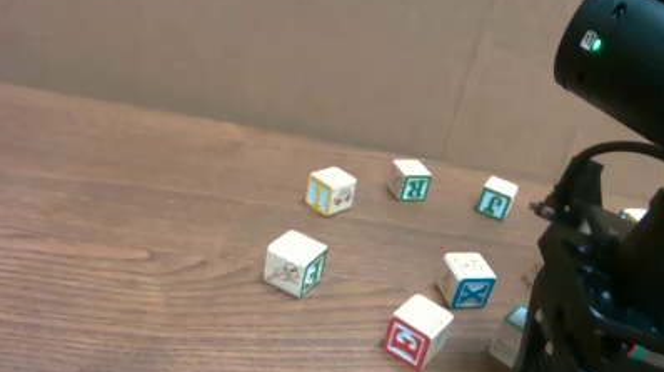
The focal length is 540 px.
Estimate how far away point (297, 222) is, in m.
0.45
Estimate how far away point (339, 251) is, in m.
0.43
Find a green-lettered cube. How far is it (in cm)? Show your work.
Location: (411, 175)
Endpoints: (410, 159), (410, 201)
Apparent size = 201 − 159 = 42 px
True size ≈ 4.0 cm
Depth = focal length × true size ÷ apparent size = 540 × 4.0 ÷ 42 = 51.4 cm
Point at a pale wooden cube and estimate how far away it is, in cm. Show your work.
Location: (332, 184)
Endpoints: (327, 214), (333, 166)
Apparent size = √((333 − 327)² + (214 − 166)²) = 48 px
True size ≈ 4.2 cm
Depth = focal length × true size ÷ apparent size = 540 × 4.2 ÷ 48 = 47.2 cm
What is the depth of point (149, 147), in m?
0.50
